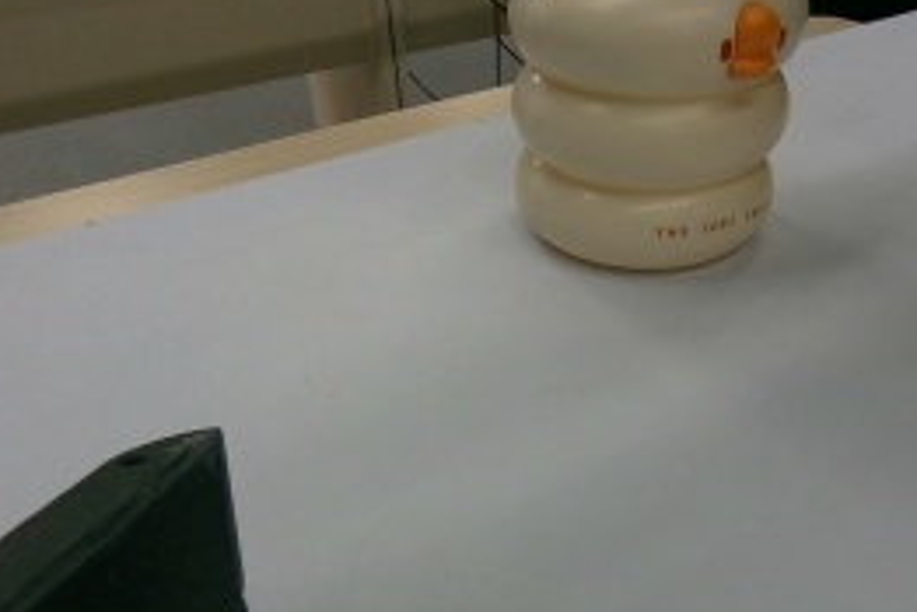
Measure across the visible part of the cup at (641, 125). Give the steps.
Actual size ~ 9.8 cm
Edges: (516, 125), (785, 125)
Apparent size = 785 - 516 = 269 px
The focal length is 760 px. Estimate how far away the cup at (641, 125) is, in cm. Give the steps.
Distance from the camera = focal length * actual size / apparent size = 760 * 9.8 / 269 = 27.7 cm
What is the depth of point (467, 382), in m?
0.251
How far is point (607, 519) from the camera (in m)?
0.206
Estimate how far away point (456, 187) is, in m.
0.363
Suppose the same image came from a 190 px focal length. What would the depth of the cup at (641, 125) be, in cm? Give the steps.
Distance from the camera = focal length * actual size / apparent size = 190 * 9.8 / 269 = 6.9 cm
